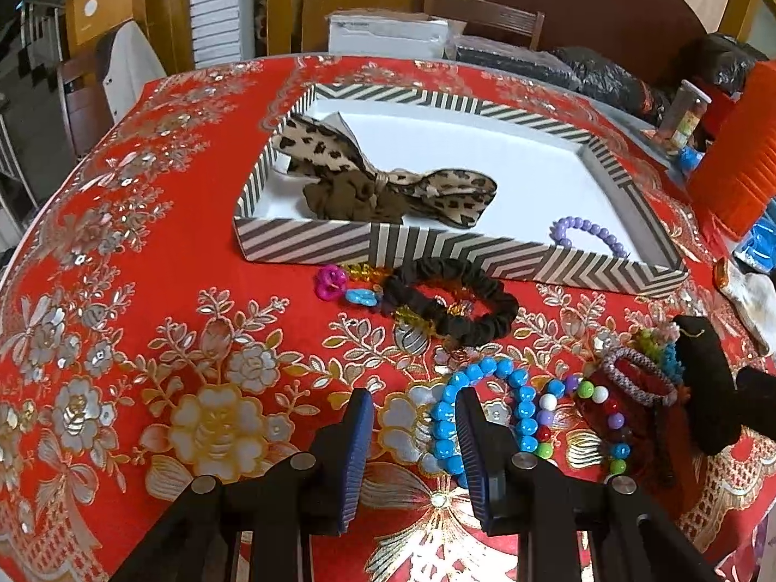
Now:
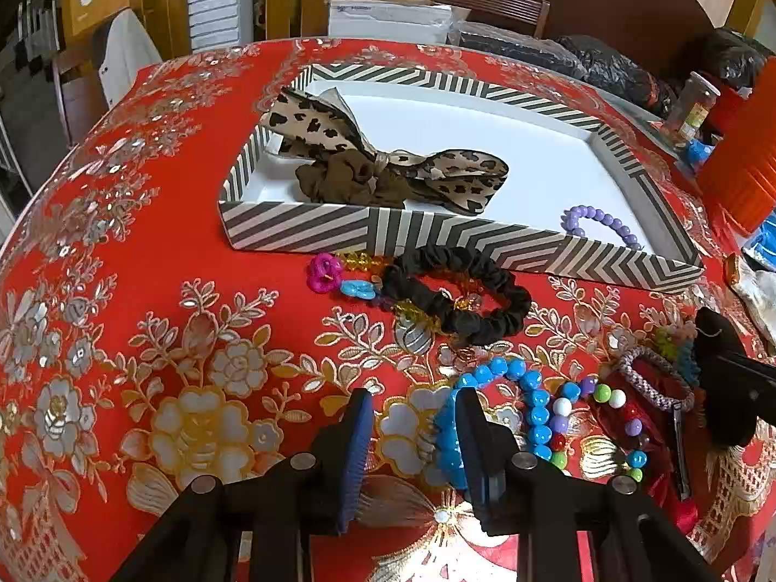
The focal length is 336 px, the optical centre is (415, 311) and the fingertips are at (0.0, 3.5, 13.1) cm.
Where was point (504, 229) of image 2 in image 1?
[493, 241]
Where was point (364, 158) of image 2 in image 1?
[365, 178]
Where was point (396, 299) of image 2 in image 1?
[395, 305]
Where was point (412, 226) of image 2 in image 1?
[410, 240]
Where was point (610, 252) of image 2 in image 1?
[593, 260]
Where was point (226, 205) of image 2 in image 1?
[241, 221]
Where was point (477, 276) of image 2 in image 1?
[469, 284]
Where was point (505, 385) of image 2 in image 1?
[495, 382]
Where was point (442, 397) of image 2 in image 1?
[437, 393]
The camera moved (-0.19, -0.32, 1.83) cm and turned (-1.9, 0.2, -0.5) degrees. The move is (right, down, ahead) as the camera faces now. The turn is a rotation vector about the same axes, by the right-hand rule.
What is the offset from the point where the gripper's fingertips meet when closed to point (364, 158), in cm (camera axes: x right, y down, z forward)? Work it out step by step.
Same point in image 1: (365, 178)
Lens distortion: small
Corrected for the turn = (365, 178) rotated by (1.9, -0.2, 0.5) degrees = (364, 164)
Shift in y = 164 - 158 = 6 px, too small to triangulate
Estimated depth: about 16.6 cm
Right of the camera: about -2.8 cm
Down from the camera: about -8.2 cm
From the fingertips = (right, down, depth) - fingertips = (-2.8, -8.2, 16.6) - (0.0, 3.5, 13.1) = (-2.8, -11.7, 3.5) cm
Would the fingertips close on that exact spot? no
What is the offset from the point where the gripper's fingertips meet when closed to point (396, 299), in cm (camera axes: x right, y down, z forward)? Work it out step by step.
Same point in image 1: (395, 305)
Lens distortion: small
Corrected for the turn = (395, 305) rotated by (1.9, -0.2, 0.5) degrees = (394, 294)
Shift in y = 294 - 299 = -5 px, too small to triangulate
Estimated depth: about 15.2 cm
Right of the camera = (x - centre x) * depth / focal length = (396 - 415) * 15.2 / 336 = -0.9 cm
Down from the camera = (y - centre y) * depth / focal length = (299 - 311) * 15.2 / 336 = -0.5 cm
From the fingertips = (right, down, depth) - fingertips = (-0.9, -0.5, 15.2) - (0.0, 3.5, 13.1) = (-0.9, -4.0, 2.1) cm
Would the fingertips close on that exact spot? no
